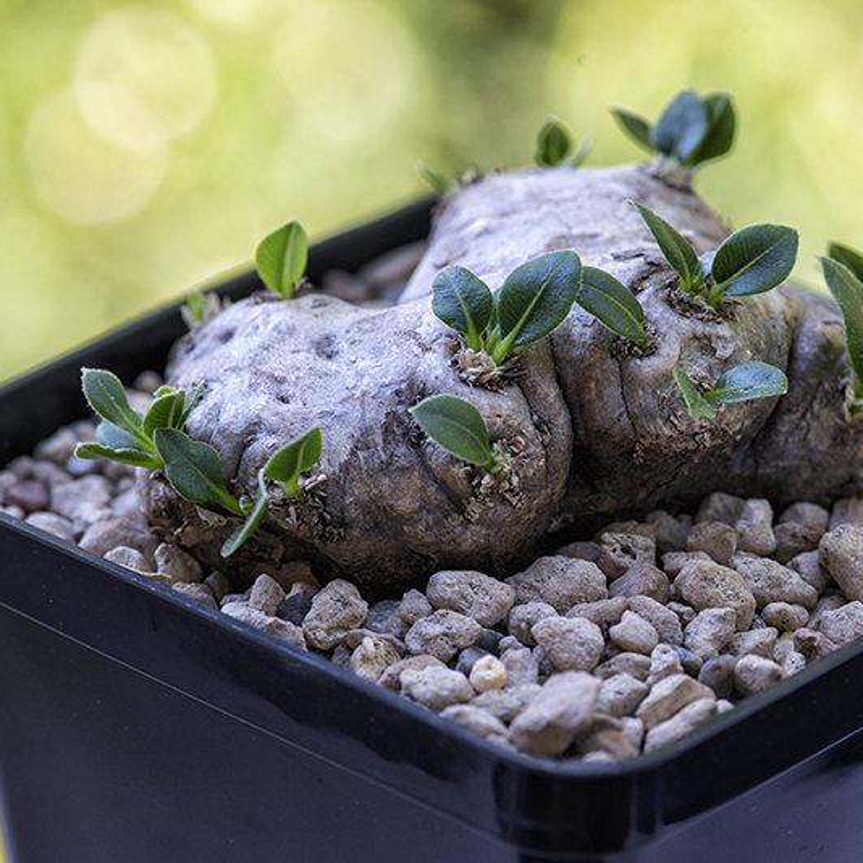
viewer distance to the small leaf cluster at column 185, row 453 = 0.22 m.
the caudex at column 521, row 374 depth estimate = 0.23 m.
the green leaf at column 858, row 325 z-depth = 0.23 m.
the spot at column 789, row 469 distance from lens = 0.25 m.
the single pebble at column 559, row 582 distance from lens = 0.23 m.
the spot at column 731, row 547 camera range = 0.24 m.
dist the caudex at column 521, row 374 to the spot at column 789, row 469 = 0.04 m.
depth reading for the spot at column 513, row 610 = 0.23 m.
